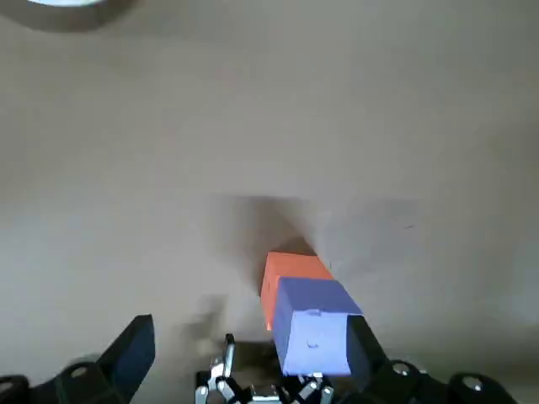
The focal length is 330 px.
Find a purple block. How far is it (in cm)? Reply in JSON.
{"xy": [313, 307], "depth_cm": 24.7}
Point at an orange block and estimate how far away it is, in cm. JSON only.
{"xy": [281, 264], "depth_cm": 32.8}
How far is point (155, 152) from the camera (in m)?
0.318
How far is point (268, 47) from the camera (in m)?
0.311
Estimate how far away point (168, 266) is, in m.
0.347
